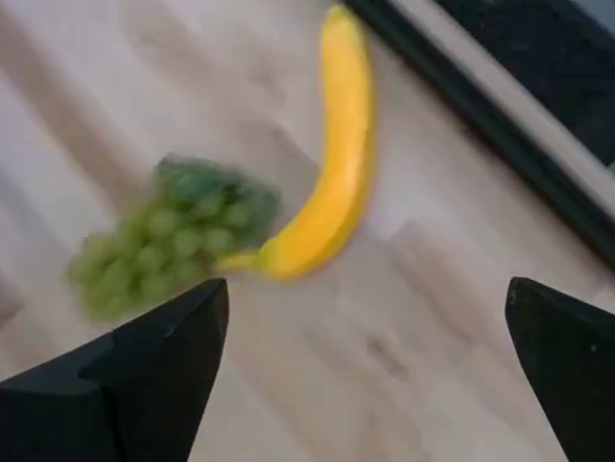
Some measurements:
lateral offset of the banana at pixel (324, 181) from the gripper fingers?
left by 1.2 cm

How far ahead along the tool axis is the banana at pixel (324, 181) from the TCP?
about 16.9 cm

